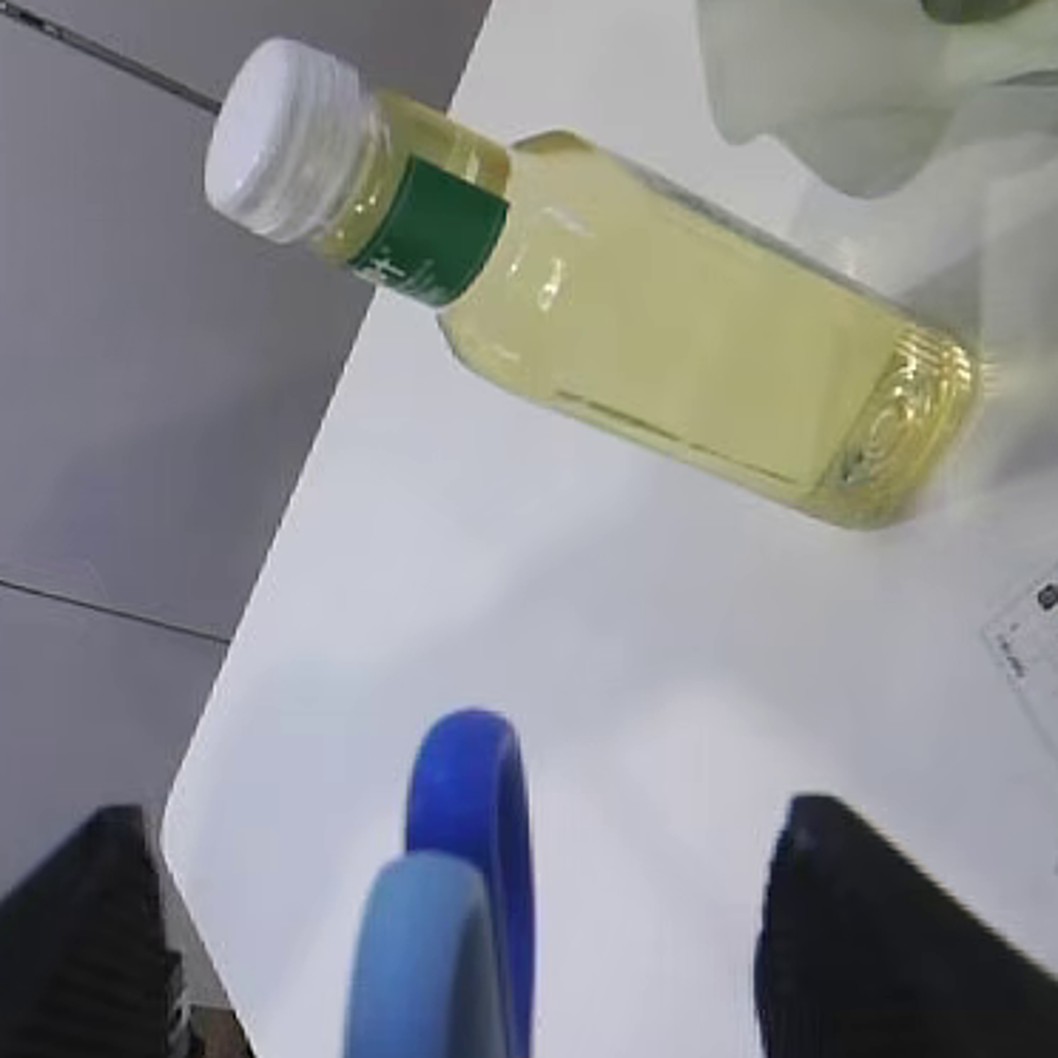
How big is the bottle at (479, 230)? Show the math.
Physical size ≈ 20.9 cm
Opposite edges: (226, 104), (938, 460)
Size in the image = √((938 - 226)² + (460 - 104)²) = 796 px
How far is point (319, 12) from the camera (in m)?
0.93
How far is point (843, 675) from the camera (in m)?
0.39
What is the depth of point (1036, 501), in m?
0.35
